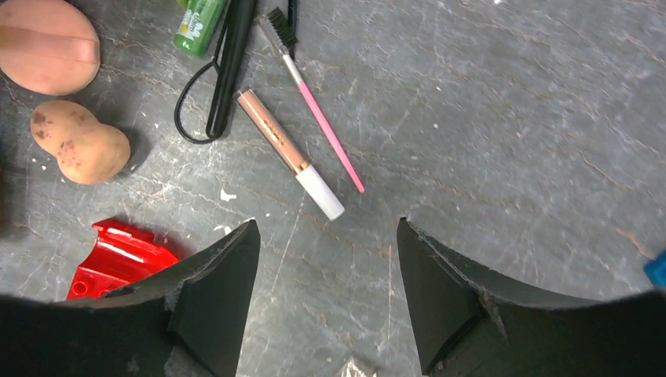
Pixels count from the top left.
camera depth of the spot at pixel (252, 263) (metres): 0.137
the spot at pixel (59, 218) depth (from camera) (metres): 0.224
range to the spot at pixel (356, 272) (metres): 0.248
